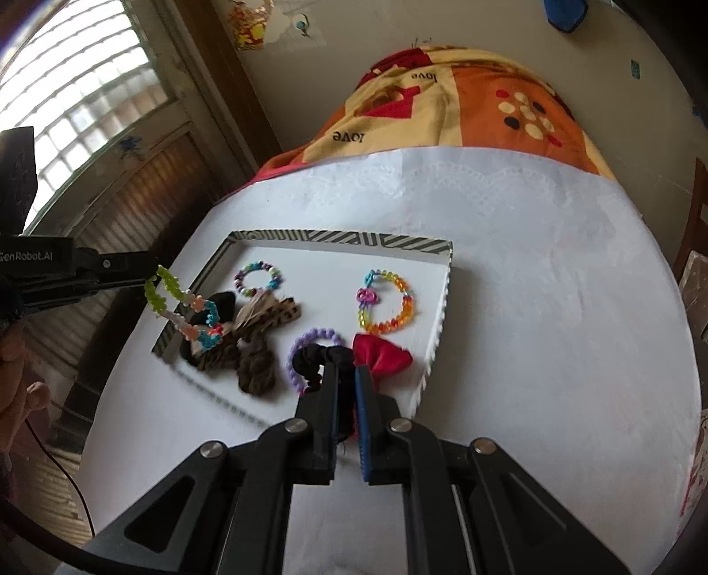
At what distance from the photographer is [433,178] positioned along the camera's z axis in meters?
0.307

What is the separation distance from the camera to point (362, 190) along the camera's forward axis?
0.349 m

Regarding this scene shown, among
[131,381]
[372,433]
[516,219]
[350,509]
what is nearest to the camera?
[372,433]

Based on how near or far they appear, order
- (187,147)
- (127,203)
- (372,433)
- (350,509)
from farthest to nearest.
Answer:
(187,147), (127,203), (350,509), (372,433)

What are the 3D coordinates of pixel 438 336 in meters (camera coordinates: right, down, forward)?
(0.079, 0.028, 0.209)

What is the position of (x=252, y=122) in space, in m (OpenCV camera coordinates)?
(-0.263, -0.526, 0.635)

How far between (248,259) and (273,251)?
1.77 inches

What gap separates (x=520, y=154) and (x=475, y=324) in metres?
0.249

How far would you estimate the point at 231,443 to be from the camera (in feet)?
0.765

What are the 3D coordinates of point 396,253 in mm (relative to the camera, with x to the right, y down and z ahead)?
(63, -57, 306)

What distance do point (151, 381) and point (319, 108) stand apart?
0.740 metres

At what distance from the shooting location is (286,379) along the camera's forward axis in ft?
0.858

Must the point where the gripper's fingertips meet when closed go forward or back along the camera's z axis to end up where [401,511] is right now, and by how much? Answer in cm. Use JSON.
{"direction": "forward", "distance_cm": 3.3}

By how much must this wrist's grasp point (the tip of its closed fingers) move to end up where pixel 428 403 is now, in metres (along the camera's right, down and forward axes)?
(0.072, 0.050, 0.082)

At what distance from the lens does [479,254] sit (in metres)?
0.277

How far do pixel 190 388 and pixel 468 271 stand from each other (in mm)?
357

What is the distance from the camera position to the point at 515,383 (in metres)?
0.194

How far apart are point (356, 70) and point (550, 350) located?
68.6 centimetres

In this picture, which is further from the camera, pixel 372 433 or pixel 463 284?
pixel 463 284

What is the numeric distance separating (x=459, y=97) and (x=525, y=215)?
0.275 metres

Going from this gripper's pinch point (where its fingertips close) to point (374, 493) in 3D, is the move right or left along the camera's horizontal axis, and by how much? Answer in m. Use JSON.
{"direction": "right", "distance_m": 0.025}

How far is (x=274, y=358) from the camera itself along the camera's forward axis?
28.0 centimetres

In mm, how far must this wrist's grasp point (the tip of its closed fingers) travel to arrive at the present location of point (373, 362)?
107

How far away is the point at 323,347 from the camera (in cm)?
15.2

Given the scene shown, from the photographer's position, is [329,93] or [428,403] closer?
[428,403]

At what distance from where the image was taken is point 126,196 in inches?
16.35

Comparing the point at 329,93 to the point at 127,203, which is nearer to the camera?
the point at 127,203
